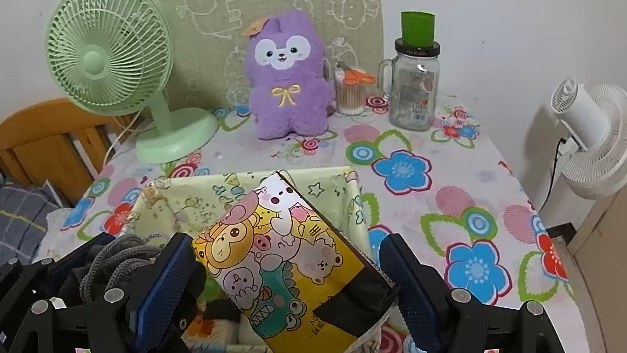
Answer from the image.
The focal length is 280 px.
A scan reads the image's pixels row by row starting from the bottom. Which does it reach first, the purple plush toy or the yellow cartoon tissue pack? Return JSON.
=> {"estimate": "the yellow cartoon tissue pack"}
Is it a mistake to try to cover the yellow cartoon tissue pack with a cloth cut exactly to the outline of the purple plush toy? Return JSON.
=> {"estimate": "no"}
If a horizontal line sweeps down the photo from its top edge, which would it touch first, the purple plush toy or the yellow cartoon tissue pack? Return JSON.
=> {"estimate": "the purple plush toy"}
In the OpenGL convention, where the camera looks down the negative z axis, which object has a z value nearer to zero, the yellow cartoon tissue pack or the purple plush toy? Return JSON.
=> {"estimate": "the yellow cartoon tissue pack"}
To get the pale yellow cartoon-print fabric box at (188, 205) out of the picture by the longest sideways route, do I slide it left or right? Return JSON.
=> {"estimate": "right"}
